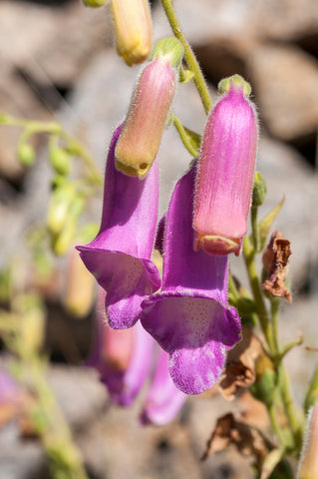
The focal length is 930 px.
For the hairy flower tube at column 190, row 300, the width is 2 cm.
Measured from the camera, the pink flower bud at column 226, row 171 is 20 cm away.
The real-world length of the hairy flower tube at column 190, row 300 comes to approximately 5 cm.
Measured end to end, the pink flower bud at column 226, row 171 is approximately 4 cm.
